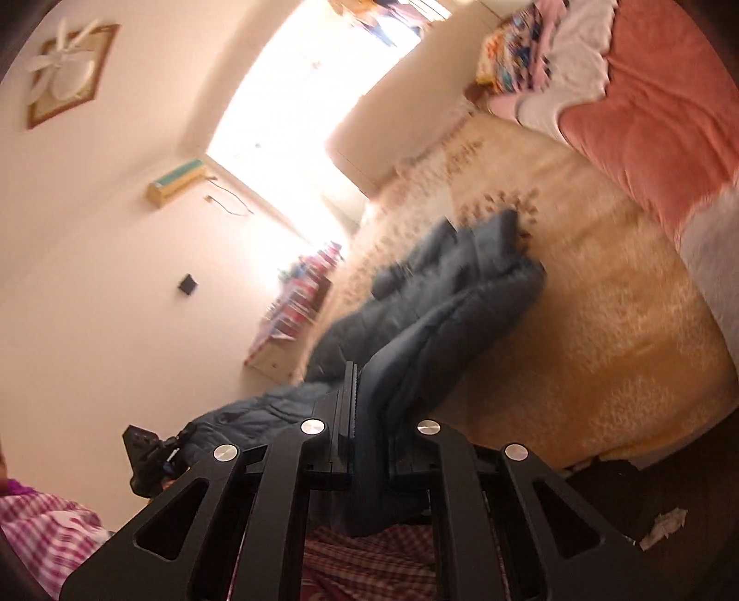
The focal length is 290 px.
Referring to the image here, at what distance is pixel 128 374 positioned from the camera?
1349mm

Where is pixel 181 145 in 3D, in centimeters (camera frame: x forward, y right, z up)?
(242.1, -220.7, 186.6)

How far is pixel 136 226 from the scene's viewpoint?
1.829 metres

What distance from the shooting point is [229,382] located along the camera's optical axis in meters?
1.830

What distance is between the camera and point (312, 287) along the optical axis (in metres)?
2.122

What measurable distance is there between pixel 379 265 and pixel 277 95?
10.763ft

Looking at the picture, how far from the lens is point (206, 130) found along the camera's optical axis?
2.380 meters

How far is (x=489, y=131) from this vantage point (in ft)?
2.873

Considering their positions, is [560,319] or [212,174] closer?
[560,319]

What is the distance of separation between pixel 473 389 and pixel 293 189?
11.702ft

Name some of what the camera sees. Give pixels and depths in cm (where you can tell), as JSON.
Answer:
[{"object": "carpet", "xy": [577, 323], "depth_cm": 25.3}, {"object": "bright window", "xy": [296, 101]}]

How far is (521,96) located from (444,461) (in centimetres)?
93.2

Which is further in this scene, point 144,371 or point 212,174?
point 212,174

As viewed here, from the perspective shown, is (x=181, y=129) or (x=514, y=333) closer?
(x=514, y=333)

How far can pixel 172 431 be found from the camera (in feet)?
4.589

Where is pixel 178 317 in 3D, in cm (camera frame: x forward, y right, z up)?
(180.0, -144.0, -10.0)

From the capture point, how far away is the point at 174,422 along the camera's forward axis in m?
1.430

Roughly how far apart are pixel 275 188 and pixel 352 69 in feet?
5.809
